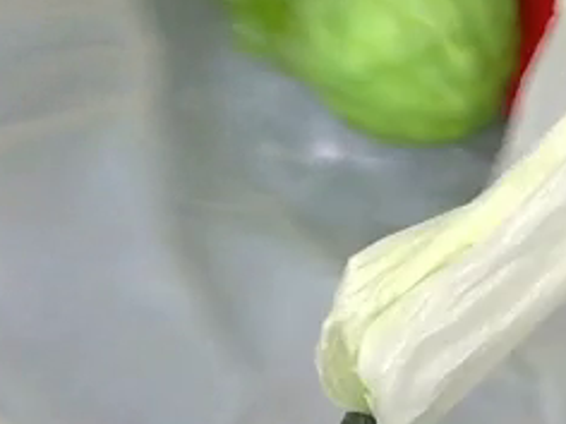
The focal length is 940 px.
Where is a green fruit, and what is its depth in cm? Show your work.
Pixel: (404, 15)
Opposite edges: (288, 25), (516, 25)
Apparent span = 516 - 288 = 228 px
Physical span: about 7.2 cm
Distance = focal length * physical span / apparent span = 940 * 7.2 / 228 = 29.7 cm
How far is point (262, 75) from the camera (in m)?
0.337
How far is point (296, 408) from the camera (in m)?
0.314
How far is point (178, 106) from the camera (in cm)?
33.1
